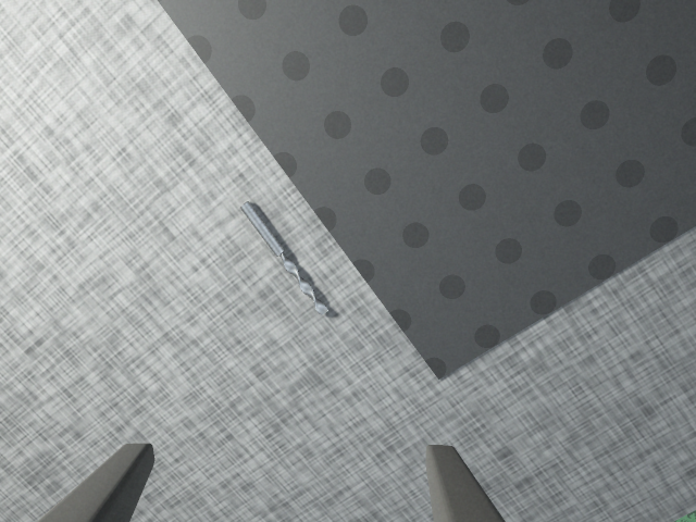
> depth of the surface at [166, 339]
About 0.297 meters.
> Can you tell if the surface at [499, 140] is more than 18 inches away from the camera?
Nope.
